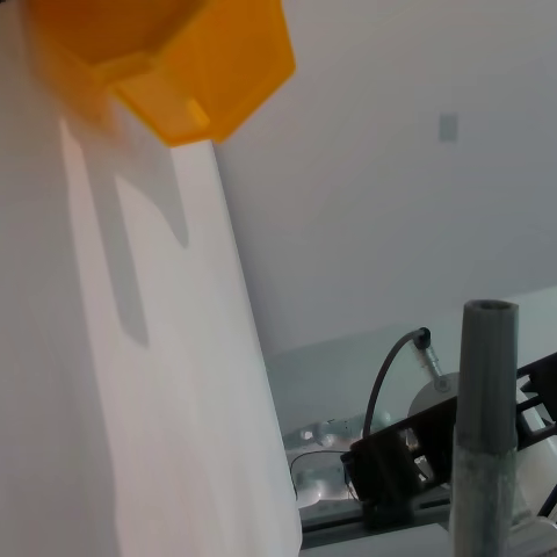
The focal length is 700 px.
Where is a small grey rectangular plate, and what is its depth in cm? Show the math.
Position in the image: (448, 127)
Edges: (449, 113), (449, 142)
Span in the image = 142 − 113 = 29 px
Real span ≈ 3.2 cm
Depth = focal length × real span / span in the image = 700 × 3.2 / 29 = 77.2 cm
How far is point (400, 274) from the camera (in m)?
0.795
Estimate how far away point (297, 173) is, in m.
0.803
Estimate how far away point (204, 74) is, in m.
0.465
